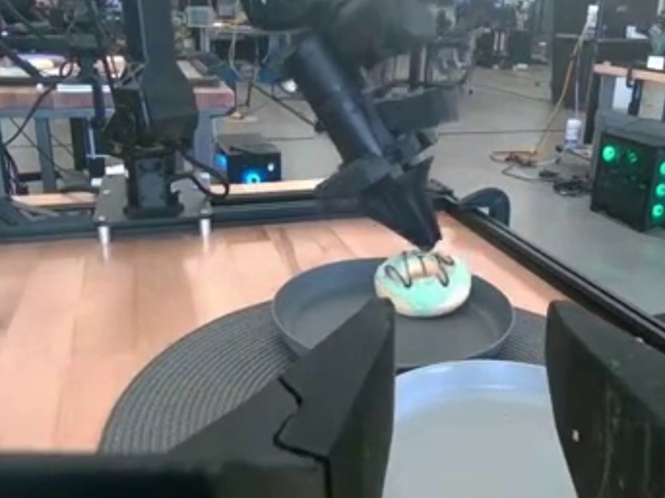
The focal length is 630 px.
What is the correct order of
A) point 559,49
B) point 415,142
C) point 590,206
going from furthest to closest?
point 559,49, point 590,206, point 415,142

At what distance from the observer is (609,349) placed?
0.080 meters

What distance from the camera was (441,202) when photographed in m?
0.831

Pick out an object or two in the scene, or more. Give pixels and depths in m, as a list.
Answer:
- white-green donut [423,285]: 0.520 m

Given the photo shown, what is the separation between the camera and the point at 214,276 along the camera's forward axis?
0.629 metres

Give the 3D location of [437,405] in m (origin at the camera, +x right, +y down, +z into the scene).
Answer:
(0.068, 0.101, 0.405)

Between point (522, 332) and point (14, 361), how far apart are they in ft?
1.257

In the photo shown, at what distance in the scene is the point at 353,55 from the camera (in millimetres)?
501

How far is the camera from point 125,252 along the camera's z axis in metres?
0.696

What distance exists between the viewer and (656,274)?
9.144ft

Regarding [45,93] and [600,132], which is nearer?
[45,93]

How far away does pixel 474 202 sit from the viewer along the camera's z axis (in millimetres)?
799

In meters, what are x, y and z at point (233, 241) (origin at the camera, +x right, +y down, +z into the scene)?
(-0.109, -0.009, 0.729)

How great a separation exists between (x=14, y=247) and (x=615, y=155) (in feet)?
10.831

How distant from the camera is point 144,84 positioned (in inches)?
26.47

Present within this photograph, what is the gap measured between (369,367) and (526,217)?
11.916 feet

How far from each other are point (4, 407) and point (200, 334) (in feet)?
0.458

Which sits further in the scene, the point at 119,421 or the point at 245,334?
the point at 245,334
